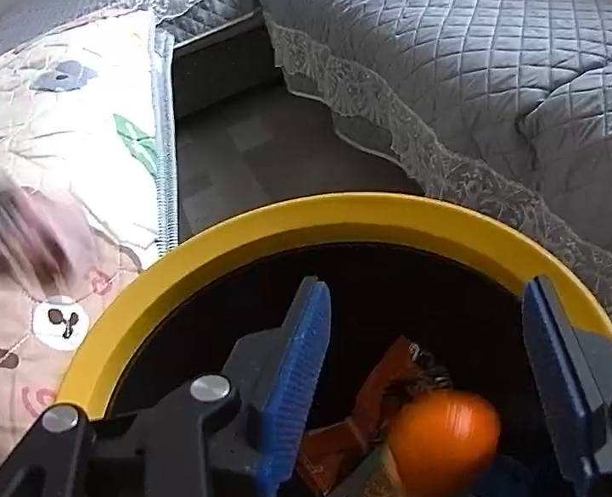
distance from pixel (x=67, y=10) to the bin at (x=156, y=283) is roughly 1.393 m
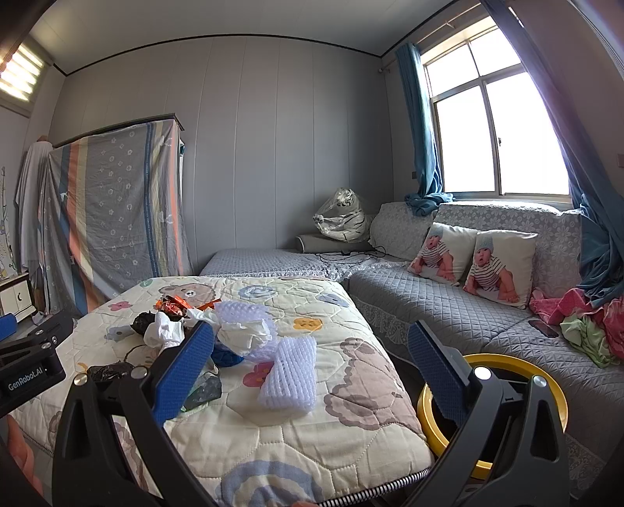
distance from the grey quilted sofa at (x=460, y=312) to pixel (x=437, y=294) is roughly 0.239 m
